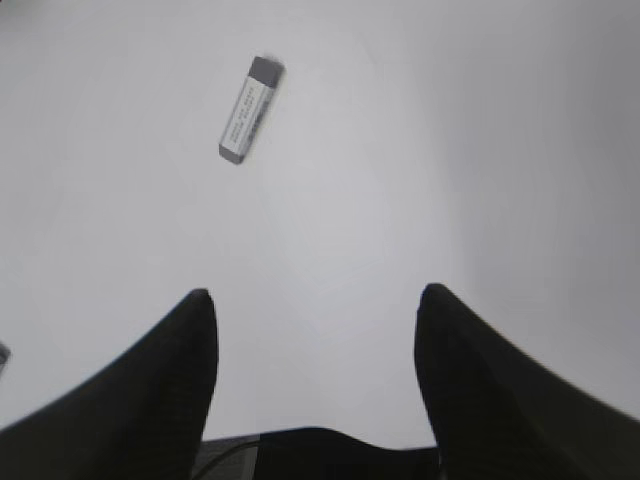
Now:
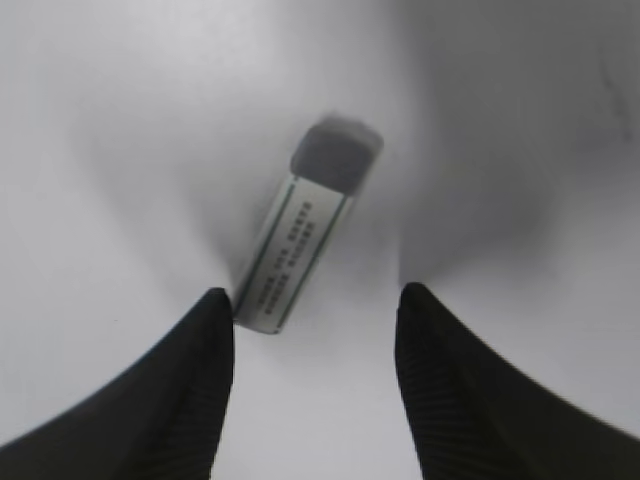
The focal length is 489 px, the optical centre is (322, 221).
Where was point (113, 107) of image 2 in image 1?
[192, 51]
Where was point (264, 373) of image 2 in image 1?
[234, 186]
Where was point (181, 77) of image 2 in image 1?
[216, 40]
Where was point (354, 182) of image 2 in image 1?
[272, 81]
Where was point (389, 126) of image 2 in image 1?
[287, 63]
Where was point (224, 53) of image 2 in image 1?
[231, 32]
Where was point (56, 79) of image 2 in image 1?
[176, 39]
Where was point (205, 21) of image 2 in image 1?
[226, 21]
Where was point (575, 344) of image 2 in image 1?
[375, 183]
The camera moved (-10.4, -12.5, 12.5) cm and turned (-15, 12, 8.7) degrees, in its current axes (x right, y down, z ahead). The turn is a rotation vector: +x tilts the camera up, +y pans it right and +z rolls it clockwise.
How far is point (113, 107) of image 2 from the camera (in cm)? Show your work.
In image 1: (192, 51)
Lens distortion: small
With the camera's turn undone = (192, 51) rotated by (15, -12, -8.7) degrees = (2, -100)
Shift in y = -100 - 107 = -207 px
Pixels from centre = -100 - 221 = -321 px
Depth = (focal length * move down - pixels from centre * move ahead) / shift = (489 * (-12.5) - (-321) * 12.5) / (-207) = (-6112.5 - (-4012.5)) / (-207) = -2100 / (-207) = 10.1 cm
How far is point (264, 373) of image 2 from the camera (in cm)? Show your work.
In image 1: (234, 186)
Lens distortion: small
With the camera's turn undone = (234, 186) rotated by (15, -12, -8.7) degrees = (99, 69)
Shift in y = 69 - 373 = -304 px
Pixels from centre = 69 - 221 = -152 px
Depth = (focal length * move down - pixels from centre * move ahead) / shift = (489 * (-12.5) - (-152) * 12.5) / (-304) = (-6112.5 - (-1900)) / (-304) = -4212.5 / (-304) = 13.9 cm
